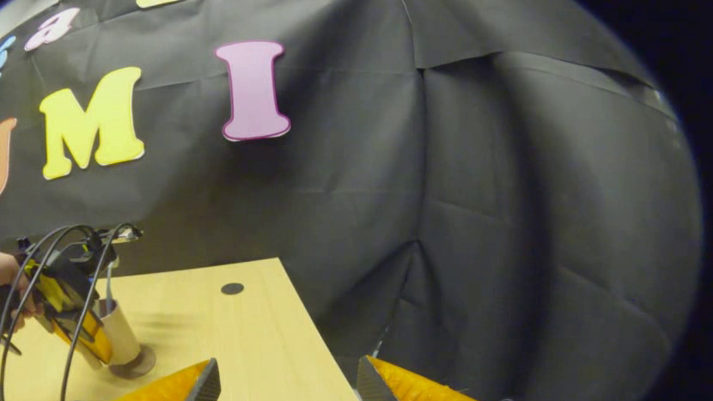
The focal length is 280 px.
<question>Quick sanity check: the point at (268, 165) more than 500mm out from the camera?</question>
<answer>yes</answer>
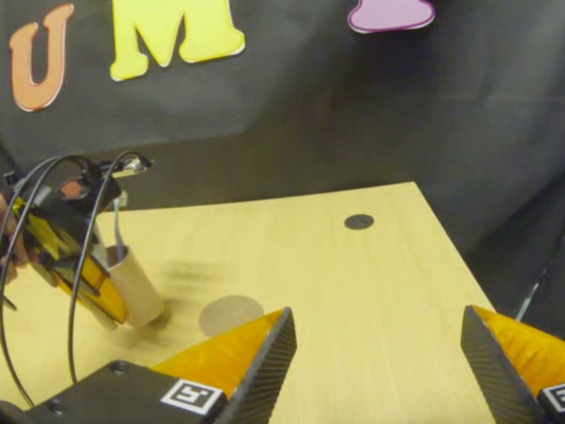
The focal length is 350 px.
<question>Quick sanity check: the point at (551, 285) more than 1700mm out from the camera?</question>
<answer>no</answer>
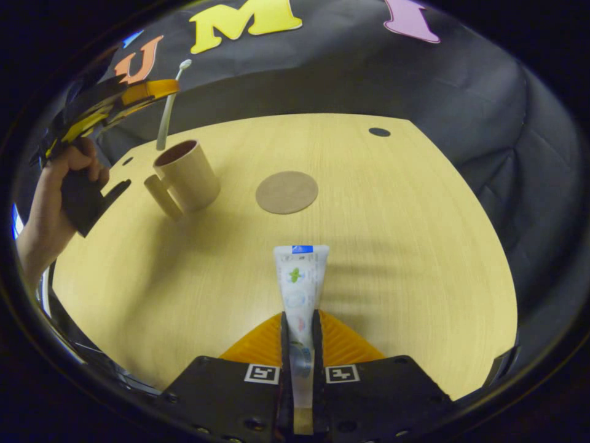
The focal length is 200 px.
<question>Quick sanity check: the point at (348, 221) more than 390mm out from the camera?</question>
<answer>no</answer>
